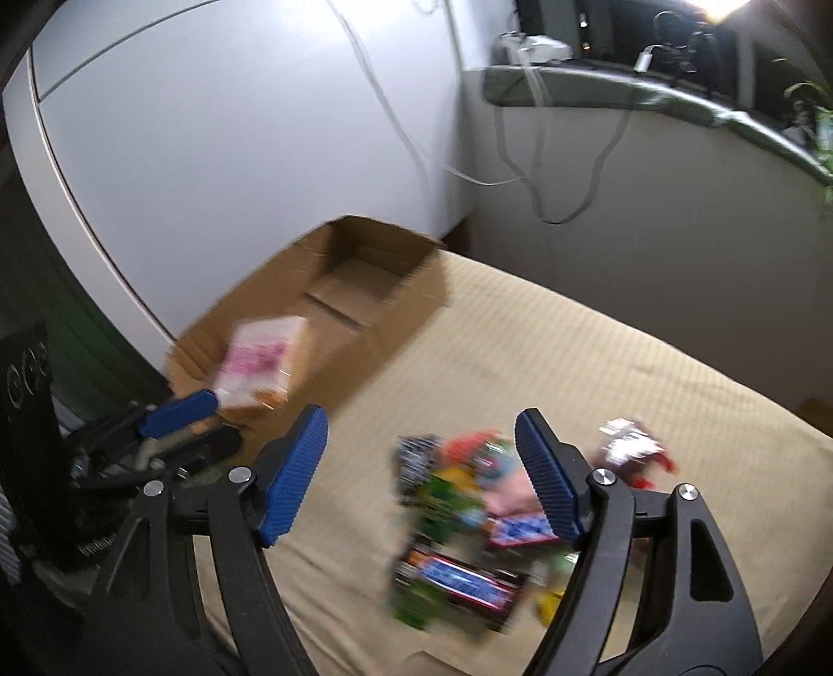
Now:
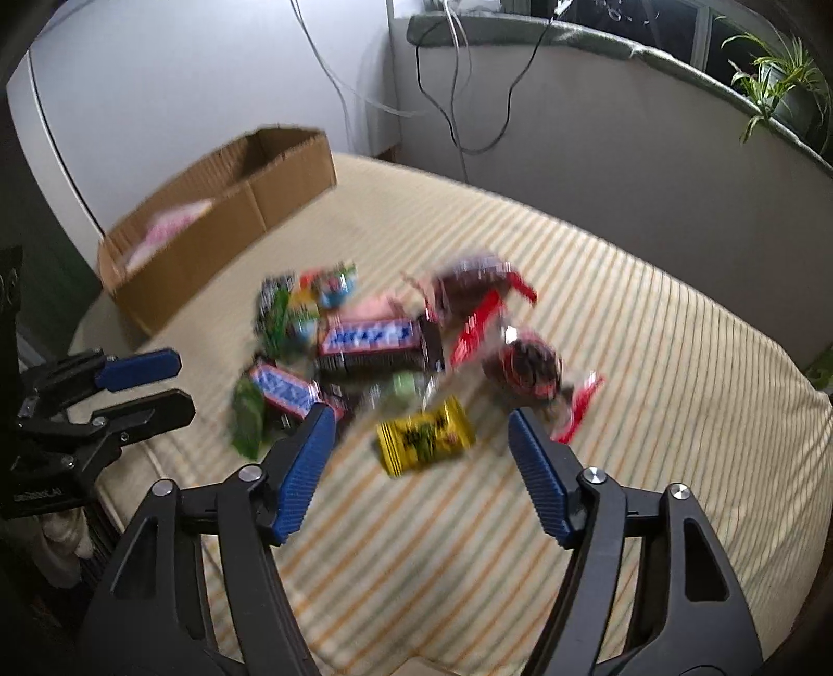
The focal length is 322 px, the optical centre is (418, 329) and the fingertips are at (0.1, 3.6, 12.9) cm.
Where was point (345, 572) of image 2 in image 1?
out of view
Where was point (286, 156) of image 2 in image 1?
[407, 285]
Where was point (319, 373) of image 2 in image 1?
[489, 559]
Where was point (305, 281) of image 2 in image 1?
[459, 453]
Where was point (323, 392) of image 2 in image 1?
[495, 577]
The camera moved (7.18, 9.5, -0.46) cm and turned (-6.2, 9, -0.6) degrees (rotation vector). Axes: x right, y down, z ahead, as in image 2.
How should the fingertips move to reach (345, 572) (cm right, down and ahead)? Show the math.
Same point in image 1: out of view, so can't triangulate
Depth by eye ≈ 12.0 cm
Right of the camera ≈ -3.6 cm
Down from the camera ≈ 11.9 cm
From the fingertips = (right, down, depth) − fingertips = (-3.6, 11.9, 12.0) − (0.1, 3.6, 12.9) = (-3.7, 8.3, -0.9) cm
Between the fingers? no
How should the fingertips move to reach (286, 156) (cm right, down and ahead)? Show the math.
Same point in image 1: (407, 285)
Lens distortion: too large to triangulate
Depth by eye ≈ 24.1 cm
Right of the camera ≈ -11.9 cm
Down from the camera ≈ -15.6 cm
From the fingertips = (right, down, depth) − fingertips = (-11.9, -15.6, 24.1) − (0.1, 3.6, 12.9) = (-12.0, -19.2, 11.2) cm
Between the fingers? no
